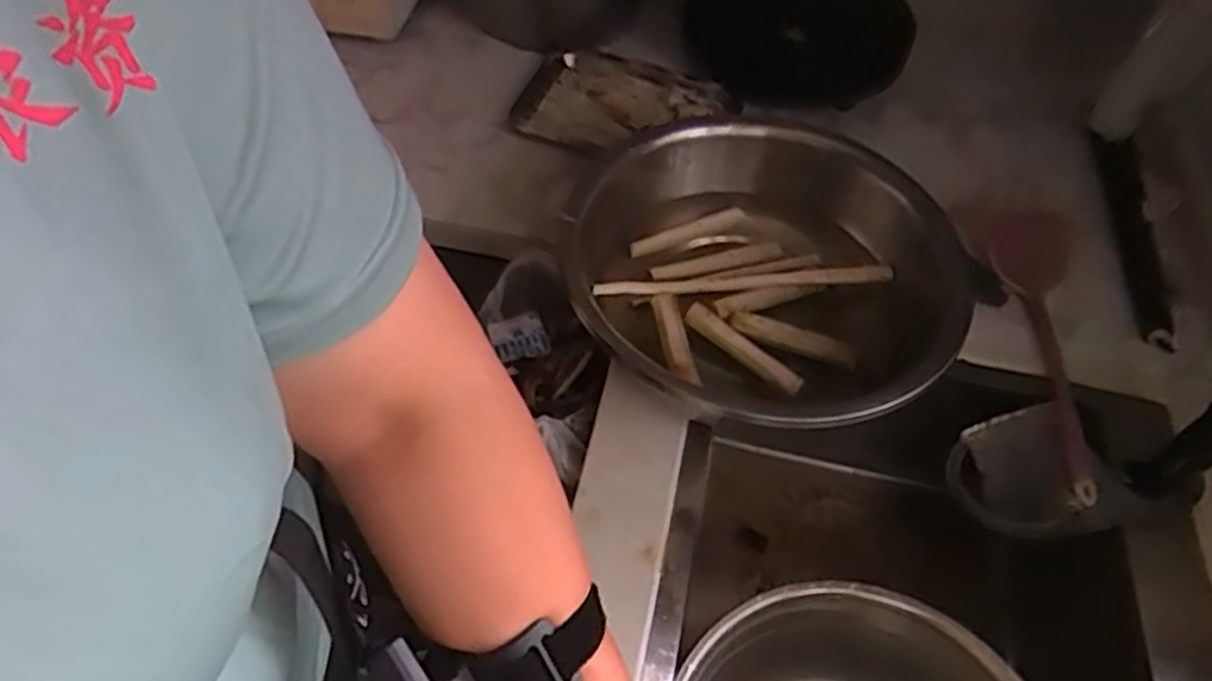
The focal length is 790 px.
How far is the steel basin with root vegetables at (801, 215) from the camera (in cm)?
71.5
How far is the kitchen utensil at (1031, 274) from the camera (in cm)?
75.9
